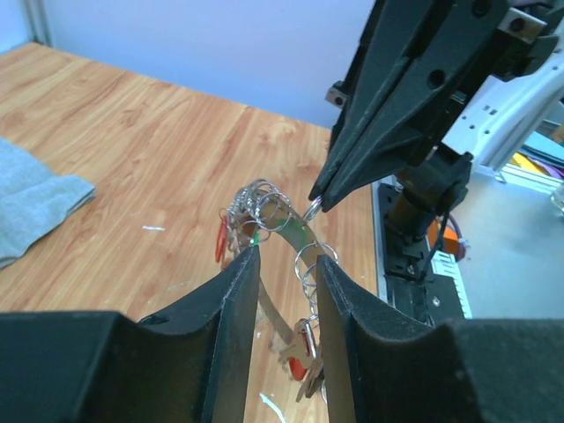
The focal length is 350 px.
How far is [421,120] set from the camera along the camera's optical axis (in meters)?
0.193

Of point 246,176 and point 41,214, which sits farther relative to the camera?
point 246,176

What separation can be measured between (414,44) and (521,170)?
31.59 inches

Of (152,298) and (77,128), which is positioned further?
(77,128)

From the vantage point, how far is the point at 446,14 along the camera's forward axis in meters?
0.157

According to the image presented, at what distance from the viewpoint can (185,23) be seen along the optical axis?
0.670m

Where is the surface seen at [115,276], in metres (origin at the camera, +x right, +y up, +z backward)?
(-0.186, -0.067, -0.370)

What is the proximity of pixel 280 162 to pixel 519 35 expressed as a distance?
0.447 m

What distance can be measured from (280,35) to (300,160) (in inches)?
10.18

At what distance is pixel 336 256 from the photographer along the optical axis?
1.512 feet

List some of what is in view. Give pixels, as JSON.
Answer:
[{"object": "green tag", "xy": [256, 236]}, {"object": "red tag", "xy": [220, 240]}]

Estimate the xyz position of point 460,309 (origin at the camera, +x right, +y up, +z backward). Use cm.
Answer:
(22.8, -12.5, -45.0)

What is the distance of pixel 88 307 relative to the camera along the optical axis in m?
0.340

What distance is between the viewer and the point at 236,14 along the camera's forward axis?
648 millimetres

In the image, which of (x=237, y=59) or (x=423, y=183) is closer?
(x=423, y=183)

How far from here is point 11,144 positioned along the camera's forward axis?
434mm

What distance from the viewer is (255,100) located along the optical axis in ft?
2.470

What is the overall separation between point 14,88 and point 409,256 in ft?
2.229
